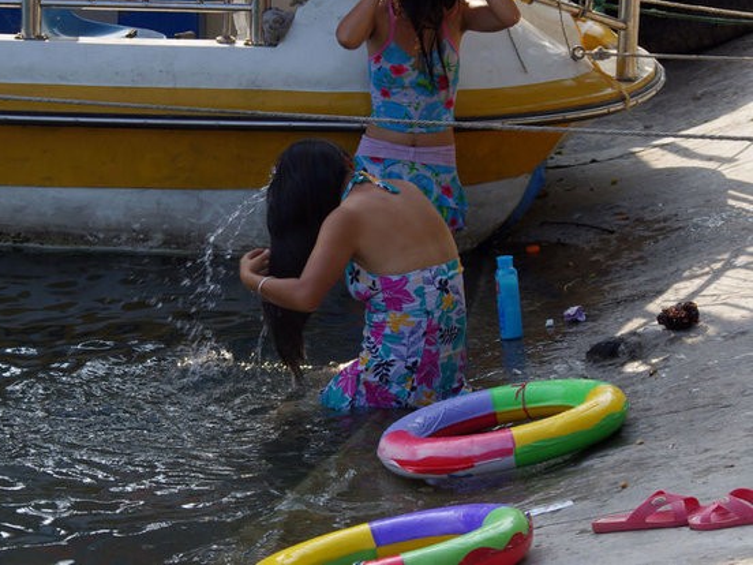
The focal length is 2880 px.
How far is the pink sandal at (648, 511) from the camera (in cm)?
667.6
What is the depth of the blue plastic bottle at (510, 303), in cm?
1151.6
